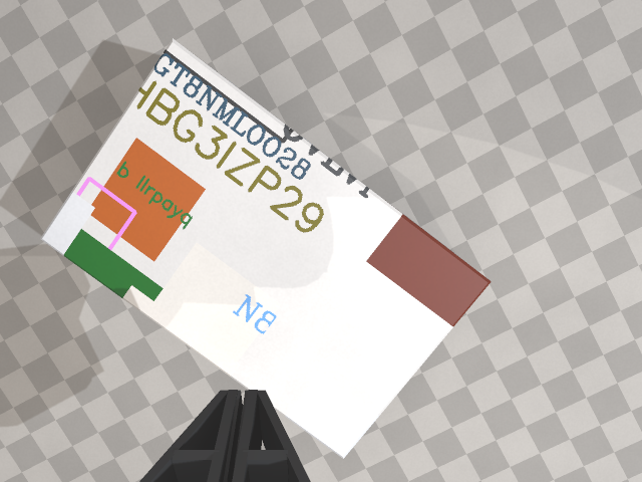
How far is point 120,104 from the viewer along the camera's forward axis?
0.599 ft

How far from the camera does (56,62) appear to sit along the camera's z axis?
0.595ft

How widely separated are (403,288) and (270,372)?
45mm

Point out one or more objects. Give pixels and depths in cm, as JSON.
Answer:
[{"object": "box", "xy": [261, 252], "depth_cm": 14.2}]

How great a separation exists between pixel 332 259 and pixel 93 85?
0.11 meters

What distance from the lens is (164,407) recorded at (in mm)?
199

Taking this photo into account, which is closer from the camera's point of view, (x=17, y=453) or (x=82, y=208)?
(x=82, y=208)

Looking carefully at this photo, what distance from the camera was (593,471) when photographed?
0.20 metres

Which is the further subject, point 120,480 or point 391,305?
point 120,480

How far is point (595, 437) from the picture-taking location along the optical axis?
19.3 centimetres

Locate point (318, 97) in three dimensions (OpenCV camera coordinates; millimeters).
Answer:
(-1, -51, 179)

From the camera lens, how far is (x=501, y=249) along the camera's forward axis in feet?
0.60

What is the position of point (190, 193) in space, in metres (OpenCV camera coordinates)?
(-0.036, -0.013, 0.140)

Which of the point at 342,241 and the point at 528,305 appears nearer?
the point at 342,241

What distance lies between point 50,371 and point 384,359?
13.7 cm

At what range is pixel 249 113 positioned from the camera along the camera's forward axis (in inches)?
5.36

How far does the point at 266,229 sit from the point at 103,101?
89 millimetres

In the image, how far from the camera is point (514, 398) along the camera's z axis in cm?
19.2
